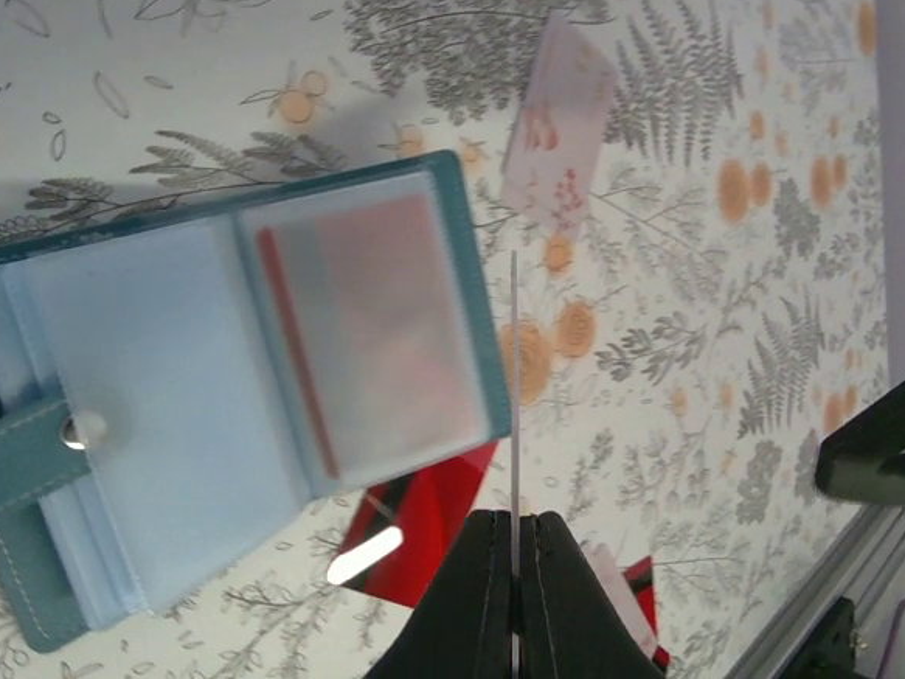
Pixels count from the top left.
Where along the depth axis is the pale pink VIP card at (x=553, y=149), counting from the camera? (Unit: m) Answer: Somewhere near 0.305 m.
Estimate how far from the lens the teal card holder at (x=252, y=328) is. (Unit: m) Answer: Its depth is about 0.197 m.
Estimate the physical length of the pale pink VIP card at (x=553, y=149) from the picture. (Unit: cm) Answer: around 9.3 cm
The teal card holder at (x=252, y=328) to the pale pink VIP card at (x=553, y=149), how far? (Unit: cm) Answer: Around 16.4 cm.
